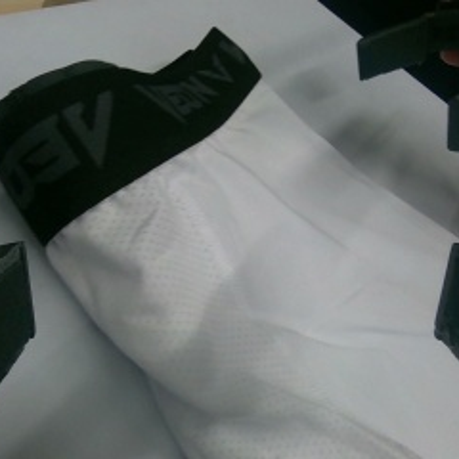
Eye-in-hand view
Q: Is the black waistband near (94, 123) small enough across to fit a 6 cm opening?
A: yes
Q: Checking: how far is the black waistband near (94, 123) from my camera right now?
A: ~12.4 cm
